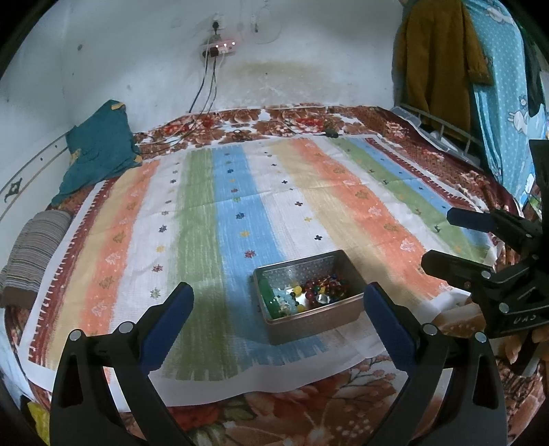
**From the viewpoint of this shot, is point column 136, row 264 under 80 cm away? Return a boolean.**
true

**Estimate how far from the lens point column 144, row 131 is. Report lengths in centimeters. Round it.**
It's about 91 cm away.

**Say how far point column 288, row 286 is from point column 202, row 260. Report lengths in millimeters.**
Estimated: 169 mm.

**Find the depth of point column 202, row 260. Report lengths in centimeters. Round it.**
About 38 cm from the camera.

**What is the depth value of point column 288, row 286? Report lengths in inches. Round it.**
I'd estimate 13 in.

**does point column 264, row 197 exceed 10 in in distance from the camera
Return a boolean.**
true

